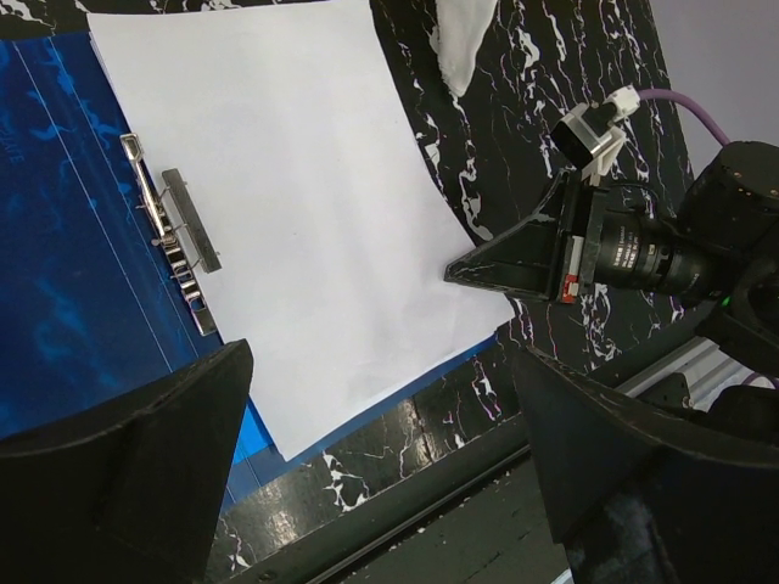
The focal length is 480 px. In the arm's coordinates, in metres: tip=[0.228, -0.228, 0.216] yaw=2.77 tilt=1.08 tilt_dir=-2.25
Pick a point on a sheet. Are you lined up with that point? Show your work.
Sheet: at (269, 102)
Spot straight below the gripper: (238, 358)
Offset right in the picture ≈ 0.011 m
Offset up in the picture ≈ 0.188 m
Picture right, in the arm's axes = (cos(yaw), sin(yaw)) = (cos(2.77), sin(2.77)) = (-0.932, 0.363)
Picture up, in the arm's axes = (-sin(yaw), cos(yaw)) = (-0.363, -0.932)
Move = offset right × picture right + offset up × picture up = 0.011 × (-0.932, 0.363) + 0.188 × (-0.363, -0.932) = (-0.078, -0.171) m
Target = tip + move = (0.228, -0.228) + (-0.078, -0.171) = (0.150, -0.399) m
Distance to move = √((-0.078)² + (-0.171)²) = 0.188 m
Lined up (within 0.02 m)? 0.188 ≥ 0.02, so no
